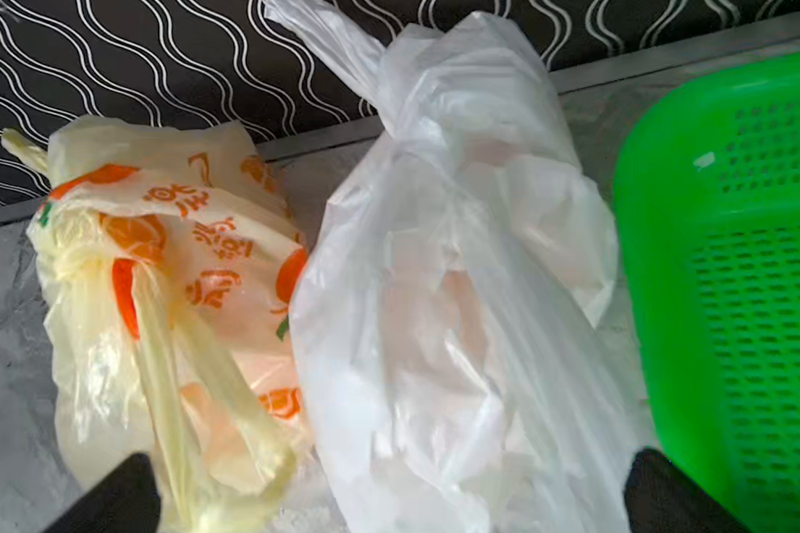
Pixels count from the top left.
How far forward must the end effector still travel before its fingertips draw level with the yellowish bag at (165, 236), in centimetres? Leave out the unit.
15.6
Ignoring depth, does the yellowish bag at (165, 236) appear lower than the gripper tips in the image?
no
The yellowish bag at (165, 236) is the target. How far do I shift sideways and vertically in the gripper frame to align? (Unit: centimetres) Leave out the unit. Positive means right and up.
(-12.3, -3.9)
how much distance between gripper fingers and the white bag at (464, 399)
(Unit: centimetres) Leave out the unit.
11.5
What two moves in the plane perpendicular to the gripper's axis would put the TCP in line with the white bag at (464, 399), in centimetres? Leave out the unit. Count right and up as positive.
(2.7, -7.2)
